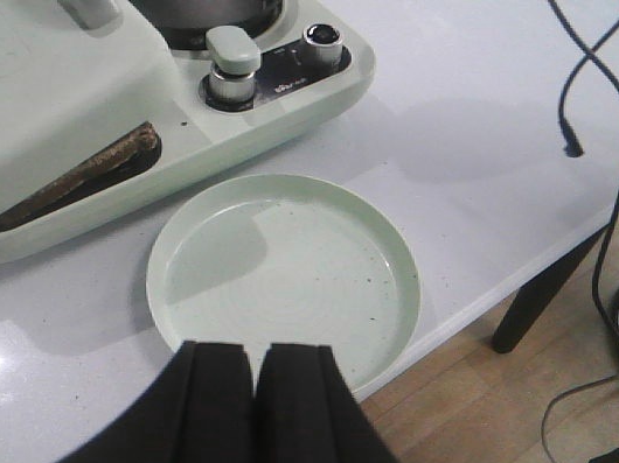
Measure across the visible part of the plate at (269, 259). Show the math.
Physical size ≈ 18.4 cm
Edge pixels: (152, 254), (419, 298)
Size in the image = √((419 - 152)² + (298 - 254)²) = 271 px
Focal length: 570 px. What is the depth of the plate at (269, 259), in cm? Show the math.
Distance = focal length · physical size / size in the image = 570 · 18.4 / 271 = 38.7 cm
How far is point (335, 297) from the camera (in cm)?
39.5
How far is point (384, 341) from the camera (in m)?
0.377
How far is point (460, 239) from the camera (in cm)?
43.8
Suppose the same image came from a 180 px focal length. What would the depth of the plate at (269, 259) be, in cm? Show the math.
Distance = focal length · physical size / size in the image = 180 · 18.4 / 271 = 12.2 cm
